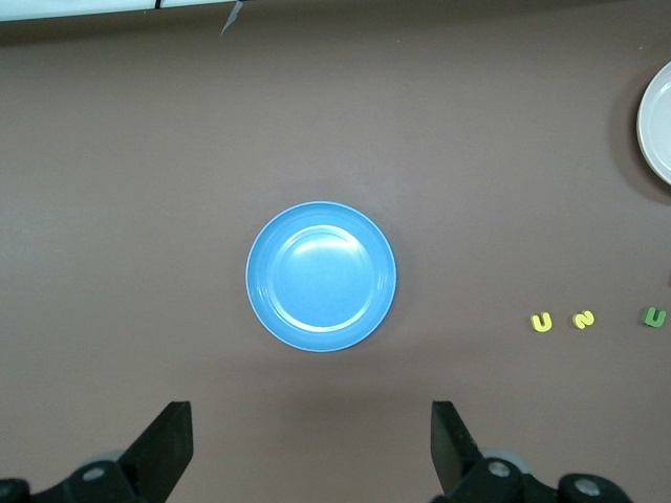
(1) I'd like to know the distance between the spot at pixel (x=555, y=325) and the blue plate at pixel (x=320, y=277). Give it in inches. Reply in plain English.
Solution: The distance separating the spot at pixel (x=555, y=325) and the blue plate at pixel (x=320, y=277) is roughly 12.7 inches.
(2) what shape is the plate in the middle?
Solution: It's round.
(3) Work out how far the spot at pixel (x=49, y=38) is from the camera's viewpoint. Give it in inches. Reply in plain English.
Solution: The z-distance from the camera to the spot at pixel (x=49, y=38) is 22.9 inches.
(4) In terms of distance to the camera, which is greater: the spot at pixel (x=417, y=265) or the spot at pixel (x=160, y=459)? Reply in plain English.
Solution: Looking at the spot at pixel (x=417, y=265) and the spot at pixel (x=160, y=459), the one further back is the spot at pixel (x=417, y=265).
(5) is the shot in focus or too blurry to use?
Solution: It's reasonably sharp, with clear edges on the objects on the surface.
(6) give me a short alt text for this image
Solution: A blue plate on a plain brownish-grey surface, with small colored letters and part of a white plate at the right and dark gripper fingers at the bottom.
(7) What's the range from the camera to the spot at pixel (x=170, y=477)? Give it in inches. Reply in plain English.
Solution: From the look of it, the spot at pixel (x=170, y=477) is 5.2 inches from the camera.
